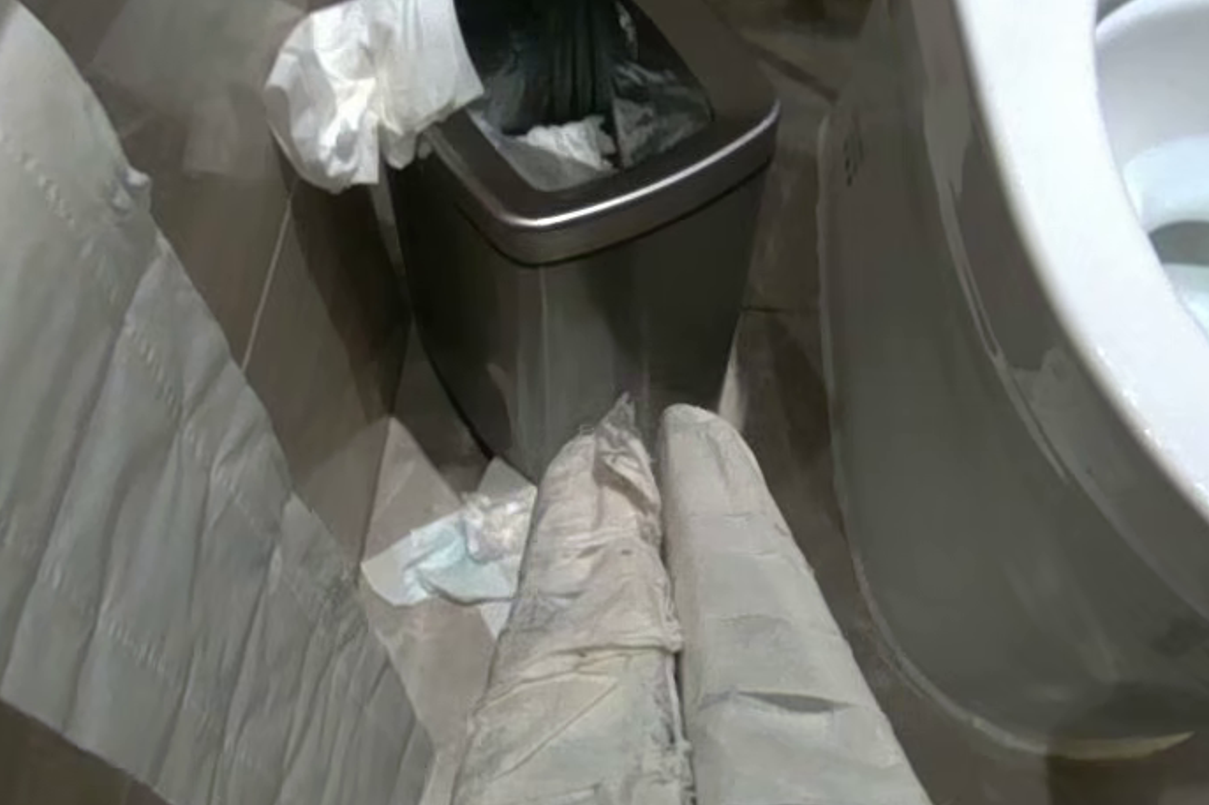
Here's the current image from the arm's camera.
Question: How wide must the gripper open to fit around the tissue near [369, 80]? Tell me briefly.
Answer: Best guess: 10.8 cm.

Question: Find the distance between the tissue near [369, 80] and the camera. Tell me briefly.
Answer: Maybe 60.8 cm.

